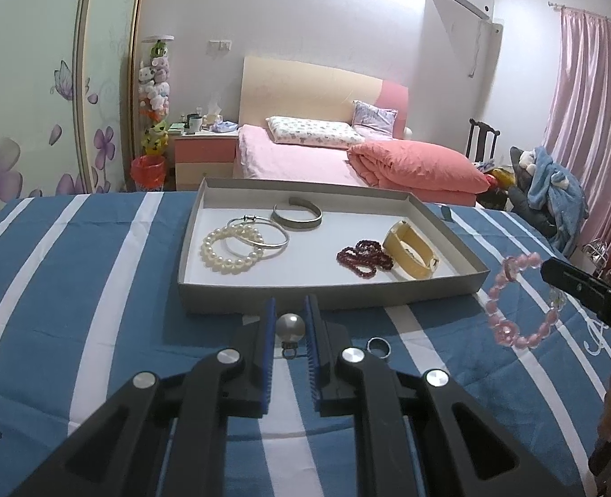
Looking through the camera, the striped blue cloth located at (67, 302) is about 0.18 metres away.
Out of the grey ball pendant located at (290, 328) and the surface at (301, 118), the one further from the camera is the surface at (301, 118).
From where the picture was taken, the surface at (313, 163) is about 1.49 metres away.
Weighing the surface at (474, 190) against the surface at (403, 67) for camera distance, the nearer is the surface at (474, 190).
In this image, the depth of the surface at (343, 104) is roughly 2.05 metres.
